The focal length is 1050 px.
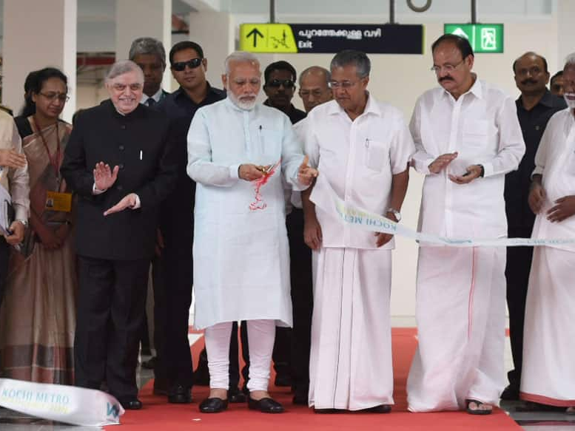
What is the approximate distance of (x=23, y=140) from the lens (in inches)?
221

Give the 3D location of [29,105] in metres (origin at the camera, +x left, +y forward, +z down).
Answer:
(1.43, 5.86, -0.61)

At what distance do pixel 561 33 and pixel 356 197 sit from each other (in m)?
7.53

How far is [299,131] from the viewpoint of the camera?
5.37 metres

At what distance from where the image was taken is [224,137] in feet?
17.0

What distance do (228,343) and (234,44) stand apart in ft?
31.7

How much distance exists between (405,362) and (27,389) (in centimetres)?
373

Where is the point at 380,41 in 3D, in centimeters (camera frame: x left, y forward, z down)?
(-107, 1204, -200)

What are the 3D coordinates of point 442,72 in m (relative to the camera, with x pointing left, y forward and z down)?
(-0.77, 5.19, -0.71)

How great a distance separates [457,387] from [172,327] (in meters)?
1.53

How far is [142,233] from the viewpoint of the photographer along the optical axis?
5.20 meters

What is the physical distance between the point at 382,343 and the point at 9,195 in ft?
6.65

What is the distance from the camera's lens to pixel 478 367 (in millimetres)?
5308

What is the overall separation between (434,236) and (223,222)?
1.02 metres

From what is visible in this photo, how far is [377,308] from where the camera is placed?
17.2 ft

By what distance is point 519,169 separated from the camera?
233 inches

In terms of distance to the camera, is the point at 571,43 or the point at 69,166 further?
the point at 571,43

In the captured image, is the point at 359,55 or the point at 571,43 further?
the point at 571,43

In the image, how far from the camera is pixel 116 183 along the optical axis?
17.0 ft

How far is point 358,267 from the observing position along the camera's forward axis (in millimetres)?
5211

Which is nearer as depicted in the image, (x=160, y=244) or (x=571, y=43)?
(x=160, y=244)
